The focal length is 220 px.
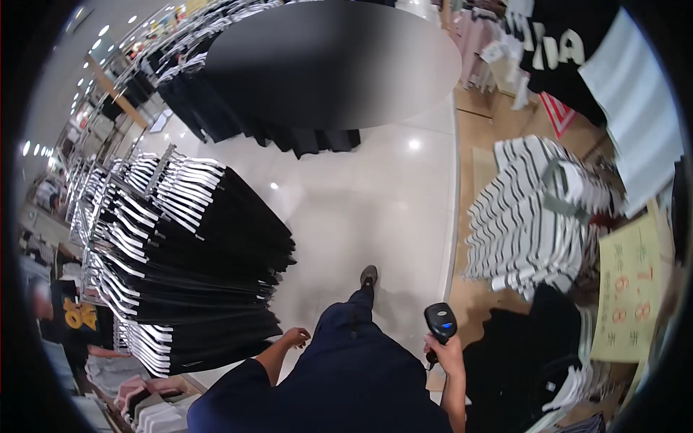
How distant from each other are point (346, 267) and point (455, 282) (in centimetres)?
77.0

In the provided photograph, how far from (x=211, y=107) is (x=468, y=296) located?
282.6 centimetres

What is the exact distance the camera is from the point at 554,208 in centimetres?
42.9

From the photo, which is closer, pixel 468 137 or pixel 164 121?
pixel 468 137

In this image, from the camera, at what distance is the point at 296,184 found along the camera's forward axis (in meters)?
1.930

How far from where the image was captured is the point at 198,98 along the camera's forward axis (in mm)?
1610

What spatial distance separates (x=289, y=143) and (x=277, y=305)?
4.621 feet

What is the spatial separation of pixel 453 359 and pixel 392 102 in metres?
2.091

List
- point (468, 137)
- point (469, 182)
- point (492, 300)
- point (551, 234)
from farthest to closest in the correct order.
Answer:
point (468, 137) → point (469, 182) → point (492, 300) → point (551, 234)

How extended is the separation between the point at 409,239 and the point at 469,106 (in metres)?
1.507

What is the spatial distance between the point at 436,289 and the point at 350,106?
5.478 feet

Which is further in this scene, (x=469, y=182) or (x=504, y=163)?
(x=469, y=182)

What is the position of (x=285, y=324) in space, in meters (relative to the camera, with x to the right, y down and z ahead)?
(-0.492, 0.830, 1.404)

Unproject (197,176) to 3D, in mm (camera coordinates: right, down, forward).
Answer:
(-538, -121, 617)

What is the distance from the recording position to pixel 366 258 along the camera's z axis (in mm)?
1584

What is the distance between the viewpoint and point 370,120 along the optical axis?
189.6cm

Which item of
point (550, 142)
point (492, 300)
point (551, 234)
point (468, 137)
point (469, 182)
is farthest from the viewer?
point (468, 137)

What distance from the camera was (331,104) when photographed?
5.572 ft

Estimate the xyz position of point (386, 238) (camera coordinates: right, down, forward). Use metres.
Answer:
(0.255, 0.205, 1.652)

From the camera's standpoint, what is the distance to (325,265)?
1.565 m

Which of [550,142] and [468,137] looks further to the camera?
[468,137]

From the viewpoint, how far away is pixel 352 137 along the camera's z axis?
191.7 centimetres

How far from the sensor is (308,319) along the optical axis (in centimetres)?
140.9
